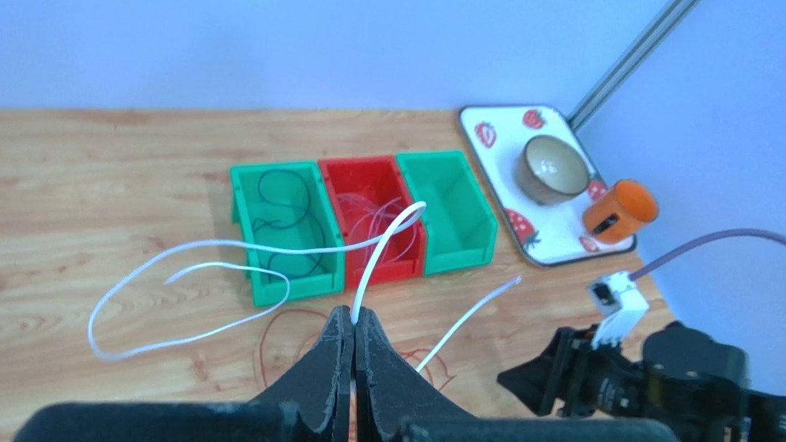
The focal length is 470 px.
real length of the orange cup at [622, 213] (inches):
4.6
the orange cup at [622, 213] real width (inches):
3.1
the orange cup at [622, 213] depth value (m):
0.758
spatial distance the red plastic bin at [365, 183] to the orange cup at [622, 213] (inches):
16.8
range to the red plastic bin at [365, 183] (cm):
71.8
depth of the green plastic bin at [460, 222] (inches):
29.3
